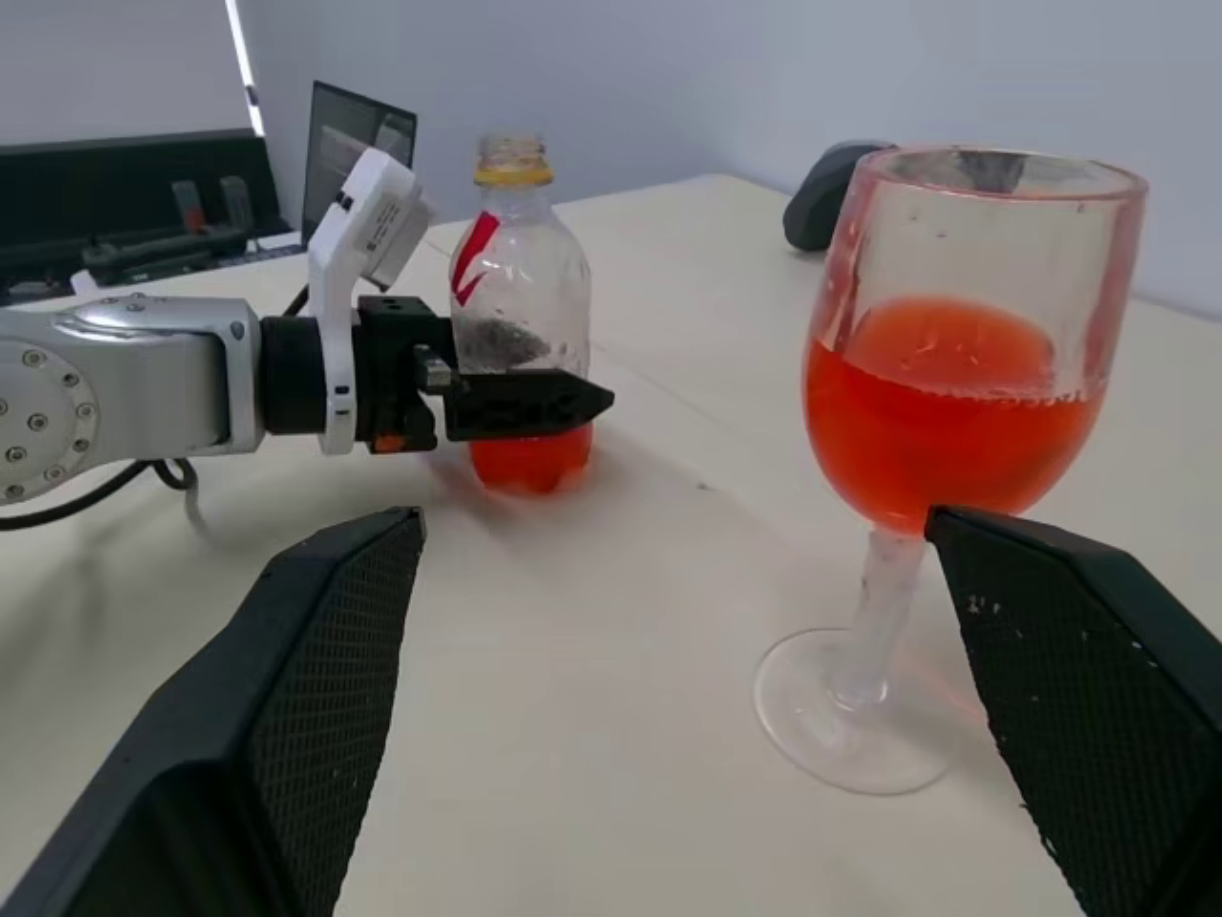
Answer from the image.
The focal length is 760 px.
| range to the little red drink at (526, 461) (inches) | 14.0 |
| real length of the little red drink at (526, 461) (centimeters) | 5.6 |
